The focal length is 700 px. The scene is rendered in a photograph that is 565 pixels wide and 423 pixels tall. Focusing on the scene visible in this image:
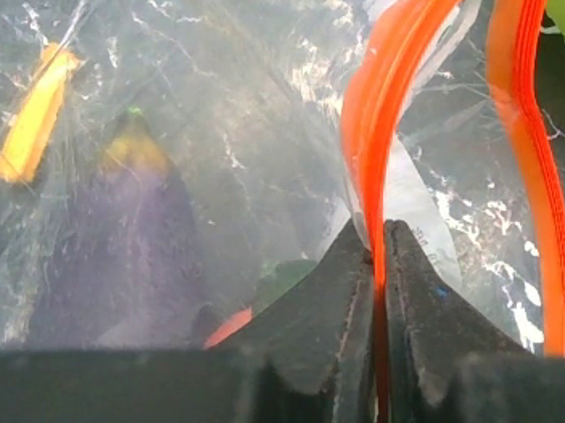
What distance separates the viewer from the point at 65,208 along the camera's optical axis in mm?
354

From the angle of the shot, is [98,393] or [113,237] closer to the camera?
[98,393]

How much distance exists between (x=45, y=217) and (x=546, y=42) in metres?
0.294

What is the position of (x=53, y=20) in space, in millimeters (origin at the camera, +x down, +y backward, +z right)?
(-97, -363, -113)

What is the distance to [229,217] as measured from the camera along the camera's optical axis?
360mm

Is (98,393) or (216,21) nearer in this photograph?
(98,393)

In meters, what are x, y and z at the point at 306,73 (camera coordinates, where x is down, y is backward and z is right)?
(-0.074, -0.372, 0.014)

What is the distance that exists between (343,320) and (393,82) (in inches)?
1.80

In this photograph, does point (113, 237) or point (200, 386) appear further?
point (113, 237)

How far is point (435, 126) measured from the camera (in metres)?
0.384

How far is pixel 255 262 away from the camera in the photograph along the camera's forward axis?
36.0 centimetres

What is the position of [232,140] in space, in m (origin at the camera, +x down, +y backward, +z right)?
(-0.037, -0.363, -0.024)

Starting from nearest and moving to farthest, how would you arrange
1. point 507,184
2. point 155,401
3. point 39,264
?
point 155,401, point 39,264, point 507,184

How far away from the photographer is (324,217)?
0.366 meters

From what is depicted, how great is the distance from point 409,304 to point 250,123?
0.914 feet

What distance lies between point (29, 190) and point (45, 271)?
0.039 m

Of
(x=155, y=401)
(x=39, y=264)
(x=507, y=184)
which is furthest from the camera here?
(x=507, y=184)

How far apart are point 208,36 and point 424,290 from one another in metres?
0.293

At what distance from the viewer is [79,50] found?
14.22 inches

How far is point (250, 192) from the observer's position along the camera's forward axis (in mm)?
362

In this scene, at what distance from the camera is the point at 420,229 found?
0.374 meters

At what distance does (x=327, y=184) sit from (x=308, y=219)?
0.070ft

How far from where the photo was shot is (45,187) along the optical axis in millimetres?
354
